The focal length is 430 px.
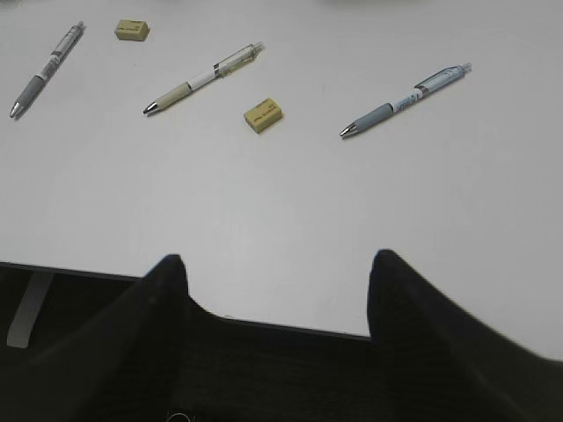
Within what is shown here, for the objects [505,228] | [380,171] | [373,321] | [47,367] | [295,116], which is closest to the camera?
[47,367]

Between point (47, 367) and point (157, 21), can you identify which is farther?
point (157, 21)

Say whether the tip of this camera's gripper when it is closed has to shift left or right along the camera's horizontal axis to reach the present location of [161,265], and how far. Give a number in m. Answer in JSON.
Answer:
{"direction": "left", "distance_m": 0.029}

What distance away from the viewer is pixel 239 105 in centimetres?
42.9

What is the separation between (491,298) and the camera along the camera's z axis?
31.2 centimetres

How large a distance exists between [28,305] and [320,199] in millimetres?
1019

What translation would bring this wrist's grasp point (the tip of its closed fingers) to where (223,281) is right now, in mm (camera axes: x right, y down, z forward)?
(-47, 44, 221)

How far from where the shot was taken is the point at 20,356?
103.9cm

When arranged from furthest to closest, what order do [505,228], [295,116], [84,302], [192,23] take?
1. [84,302]
2. [192,23]
3. [295,116]
4. [505,228]

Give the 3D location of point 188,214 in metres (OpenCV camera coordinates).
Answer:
(-0.082, 0.017, 0.376)

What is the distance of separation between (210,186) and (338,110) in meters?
0.141

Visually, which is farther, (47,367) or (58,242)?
(58,242)

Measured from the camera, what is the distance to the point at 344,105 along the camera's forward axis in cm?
41.3

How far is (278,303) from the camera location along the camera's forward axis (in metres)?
0.329

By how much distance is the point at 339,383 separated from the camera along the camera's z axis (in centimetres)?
97.9

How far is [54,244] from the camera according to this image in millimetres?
378

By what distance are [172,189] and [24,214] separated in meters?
0.138

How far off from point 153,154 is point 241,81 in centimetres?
11.7

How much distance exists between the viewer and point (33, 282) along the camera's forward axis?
44.00 inches

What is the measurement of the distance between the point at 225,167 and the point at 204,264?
0.093 meters

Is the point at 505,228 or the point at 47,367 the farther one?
the point at 505,228

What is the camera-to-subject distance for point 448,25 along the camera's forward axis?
0.447m

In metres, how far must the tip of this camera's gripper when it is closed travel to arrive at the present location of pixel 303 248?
0.228

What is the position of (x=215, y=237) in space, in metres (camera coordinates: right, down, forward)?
(-0.057, 0.036, 0.361)

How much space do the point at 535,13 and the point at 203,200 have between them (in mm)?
380

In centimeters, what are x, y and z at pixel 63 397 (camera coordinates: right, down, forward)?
(-3.1, 2.8, 6.1)

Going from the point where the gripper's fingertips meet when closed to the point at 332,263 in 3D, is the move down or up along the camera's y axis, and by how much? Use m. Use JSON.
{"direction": "down", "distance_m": 0.029}
